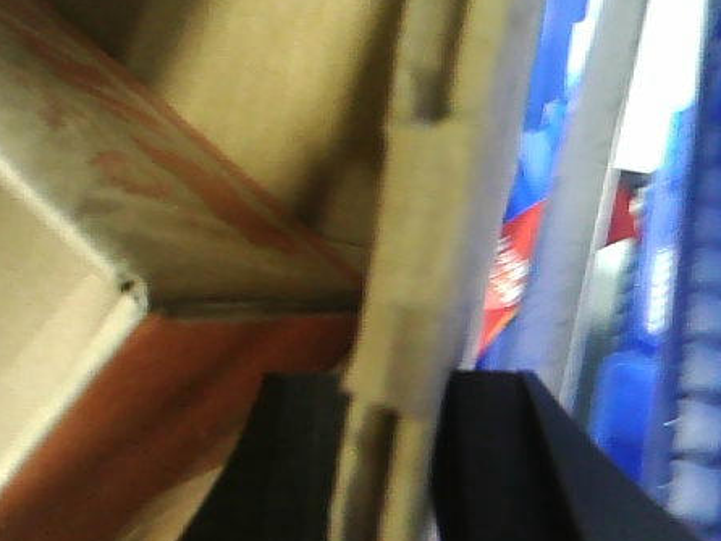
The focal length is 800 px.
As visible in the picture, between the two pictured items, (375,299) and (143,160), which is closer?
(375,299)

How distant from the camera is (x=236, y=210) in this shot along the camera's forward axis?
0.210m

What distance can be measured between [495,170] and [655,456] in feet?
1.191

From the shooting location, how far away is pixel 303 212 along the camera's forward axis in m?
0.250

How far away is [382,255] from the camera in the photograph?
81 millimetres

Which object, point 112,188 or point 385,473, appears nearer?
point 385,473

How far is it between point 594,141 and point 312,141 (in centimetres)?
25.0

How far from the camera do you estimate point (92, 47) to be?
265mm

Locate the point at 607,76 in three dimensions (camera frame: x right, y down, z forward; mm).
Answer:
(151, -119, 479)

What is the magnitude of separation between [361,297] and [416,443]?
0.434 ft

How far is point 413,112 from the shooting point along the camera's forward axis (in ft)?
0.260

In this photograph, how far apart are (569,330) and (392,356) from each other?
0.350 meters

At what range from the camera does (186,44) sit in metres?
0.266

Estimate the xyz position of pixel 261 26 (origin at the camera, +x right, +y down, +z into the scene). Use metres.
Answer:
(-0.032, -0.080, 0.259)

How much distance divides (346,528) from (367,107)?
0.180 m

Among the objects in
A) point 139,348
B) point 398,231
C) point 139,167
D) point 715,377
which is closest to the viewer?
point 398,231

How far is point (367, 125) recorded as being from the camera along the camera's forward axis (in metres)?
0.246

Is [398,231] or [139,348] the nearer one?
[398,231]

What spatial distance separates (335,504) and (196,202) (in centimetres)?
12.1

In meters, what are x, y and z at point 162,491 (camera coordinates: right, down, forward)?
(-0.056, 0.063, 0.237)

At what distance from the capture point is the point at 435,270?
0.261 ft

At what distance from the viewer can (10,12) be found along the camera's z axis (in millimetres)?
234

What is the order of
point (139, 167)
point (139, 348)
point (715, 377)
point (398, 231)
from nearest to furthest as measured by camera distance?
point (398, 231) < point (139, 348) < point (139, 167) < point (715, 377)
